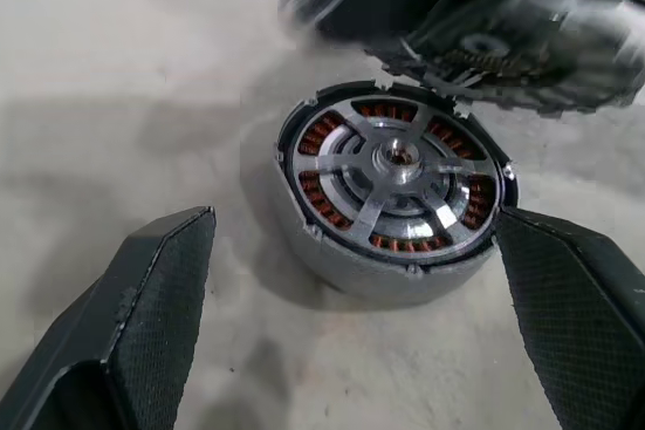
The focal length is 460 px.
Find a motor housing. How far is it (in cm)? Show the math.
Pixel: (391, 188)
Edges: (280, 133), (490, 246)
Apparent size = √((490 - 280)² + (246 - 133)²) = 238 px
Physical size ≈ 8.5 cm
Depth = focal length · physical size / apparent size = 460 · 8.5 / 238 = 16.4 cm
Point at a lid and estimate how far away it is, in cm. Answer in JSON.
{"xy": [525, 63], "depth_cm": 13.4}
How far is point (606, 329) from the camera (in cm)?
6.5
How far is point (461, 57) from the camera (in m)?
0.134
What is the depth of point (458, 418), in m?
0.142
